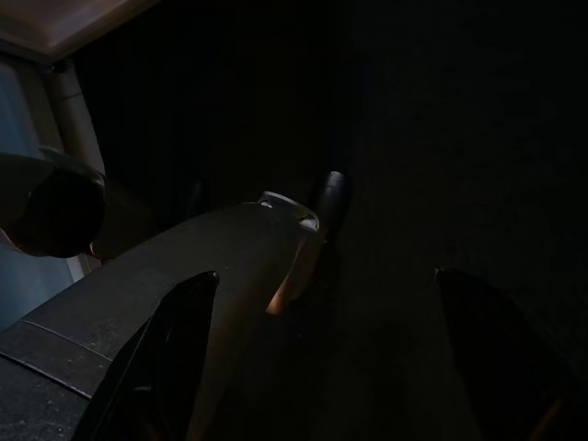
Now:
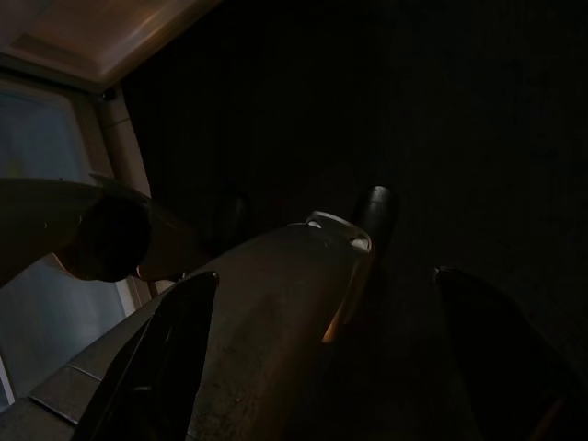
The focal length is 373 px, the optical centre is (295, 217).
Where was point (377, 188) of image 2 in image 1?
[333, 173]
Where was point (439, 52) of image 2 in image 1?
[394, 45]
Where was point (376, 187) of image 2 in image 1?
[332, 172]
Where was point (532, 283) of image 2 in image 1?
[468, 266]
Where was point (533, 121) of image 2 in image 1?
[475, 117]
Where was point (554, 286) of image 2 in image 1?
[487, 270]
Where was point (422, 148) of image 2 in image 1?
[375, 138]
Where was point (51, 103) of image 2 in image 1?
out of view
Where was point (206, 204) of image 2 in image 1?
[163, 186]
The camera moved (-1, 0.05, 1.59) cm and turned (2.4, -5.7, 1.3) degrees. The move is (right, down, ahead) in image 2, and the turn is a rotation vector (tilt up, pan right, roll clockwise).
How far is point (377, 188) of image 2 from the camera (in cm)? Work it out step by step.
In image 1: (333, 173)
Lens distortion: small
Without the rotation = (333, 173) rotated by (-2.4, 5.7, -1.3) degrees = (370, 187)
Disparity in x = 370 - 377 = -7 px, too small to triangulate
Estimated depth ≈ 58.2 cm
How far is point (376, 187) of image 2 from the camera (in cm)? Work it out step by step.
In image 1: (332, 172)
Lens distortion: small
Without the rotation = (332, 172) rotated by (-2.4, 5.7, -1.3) degrees = (369, 186)
Disparity in x = 369 - 376 = -7 px, too small to triangulate
Estimated depth ≈ 58.3 cm
